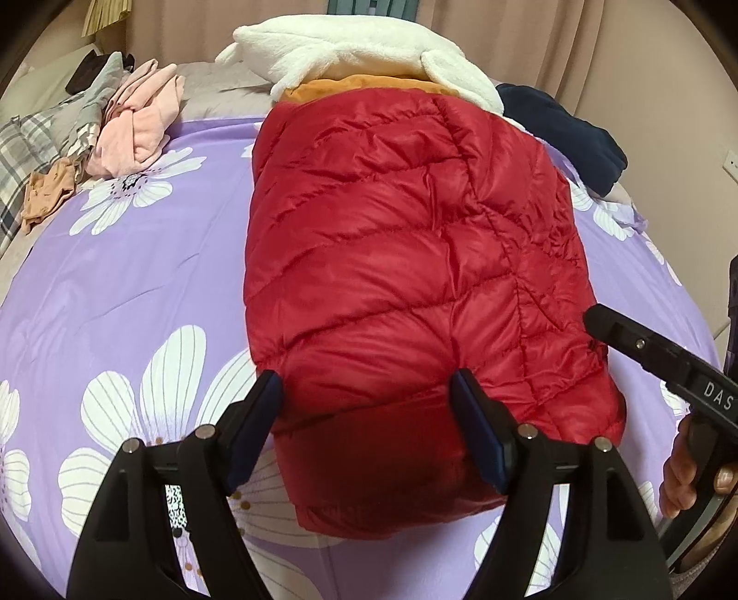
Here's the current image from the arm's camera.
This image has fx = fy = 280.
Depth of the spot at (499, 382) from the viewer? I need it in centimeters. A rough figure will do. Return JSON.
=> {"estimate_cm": 11}
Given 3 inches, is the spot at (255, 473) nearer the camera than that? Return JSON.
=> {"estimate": false}
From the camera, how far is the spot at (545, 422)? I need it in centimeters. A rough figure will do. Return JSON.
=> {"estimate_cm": 10}
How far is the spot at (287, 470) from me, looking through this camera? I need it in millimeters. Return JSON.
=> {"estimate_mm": 104}
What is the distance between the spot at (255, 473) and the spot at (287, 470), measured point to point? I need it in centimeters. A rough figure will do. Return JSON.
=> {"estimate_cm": 4}
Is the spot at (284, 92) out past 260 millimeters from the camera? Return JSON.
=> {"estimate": true}
